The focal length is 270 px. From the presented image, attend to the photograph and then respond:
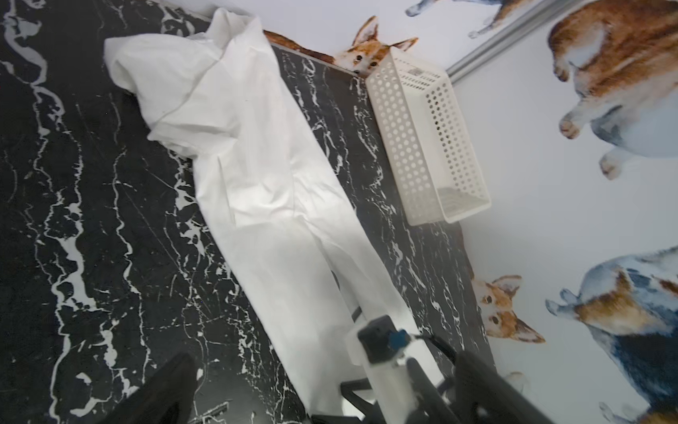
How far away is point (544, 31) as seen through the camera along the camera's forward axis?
57.5 centimetres

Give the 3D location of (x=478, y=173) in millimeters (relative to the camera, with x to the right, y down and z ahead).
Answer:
(333, -87, 661)

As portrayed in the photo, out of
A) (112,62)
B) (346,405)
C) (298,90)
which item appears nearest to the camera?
(112,62)

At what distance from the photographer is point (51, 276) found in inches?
8.04

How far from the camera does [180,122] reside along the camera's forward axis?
285 mm

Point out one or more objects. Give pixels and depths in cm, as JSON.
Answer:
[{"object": "white t-shirt", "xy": [250, 167], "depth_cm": 33.4}, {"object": "white perforated basket", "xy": [391, 139], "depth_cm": 54.6}]

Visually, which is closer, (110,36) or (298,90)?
(110,36)

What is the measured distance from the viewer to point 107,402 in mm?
207

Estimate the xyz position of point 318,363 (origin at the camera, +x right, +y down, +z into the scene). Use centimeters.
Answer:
(-2.7, 18.2, 34.0)

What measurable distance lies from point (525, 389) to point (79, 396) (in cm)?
81.3

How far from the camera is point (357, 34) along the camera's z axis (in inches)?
19.68

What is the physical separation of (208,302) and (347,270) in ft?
0.662

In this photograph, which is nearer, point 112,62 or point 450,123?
point 112,62

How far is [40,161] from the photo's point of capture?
0.216 metres

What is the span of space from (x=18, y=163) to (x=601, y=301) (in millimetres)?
867

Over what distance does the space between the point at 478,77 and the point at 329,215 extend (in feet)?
1.755

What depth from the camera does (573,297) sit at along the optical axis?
0.571 m

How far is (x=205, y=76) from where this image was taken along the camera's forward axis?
1.045 ft
